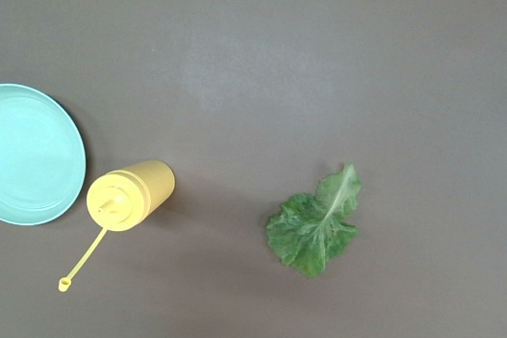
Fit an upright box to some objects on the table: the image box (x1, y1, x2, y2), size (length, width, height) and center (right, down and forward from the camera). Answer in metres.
- yellow squeeze bottle: [59, 160, 175, 292], [0.140, 0.061, 0.179], [-0.167, 0.049, 0.455] m
- green lettuce leaf: [266, 164, 361, 277], [0.160, 0.109, 0.017], [0.099, 0.077, 0.540] m

